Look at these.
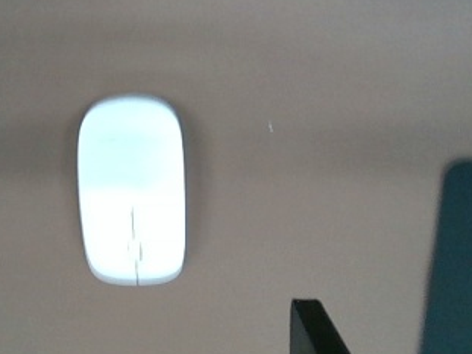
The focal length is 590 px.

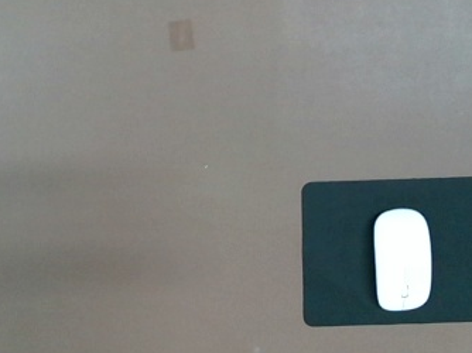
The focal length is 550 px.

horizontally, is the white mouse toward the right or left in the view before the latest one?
Left.

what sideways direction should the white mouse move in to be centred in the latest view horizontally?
Left.

